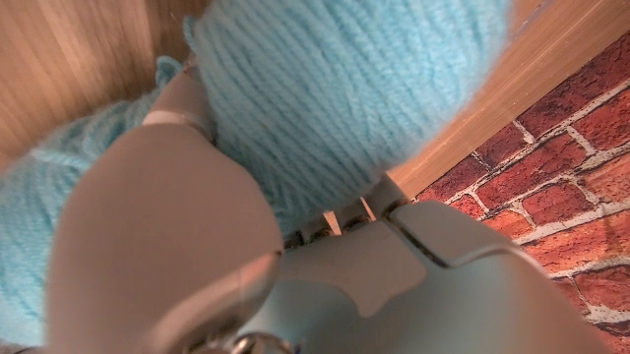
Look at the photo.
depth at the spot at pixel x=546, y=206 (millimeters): 417
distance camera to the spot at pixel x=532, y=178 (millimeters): 430
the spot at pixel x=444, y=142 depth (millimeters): 394
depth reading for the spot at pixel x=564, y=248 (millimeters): 405
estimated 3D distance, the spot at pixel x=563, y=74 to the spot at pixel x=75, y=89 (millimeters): 598
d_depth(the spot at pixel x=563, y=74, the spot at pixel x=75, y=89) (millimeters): 234
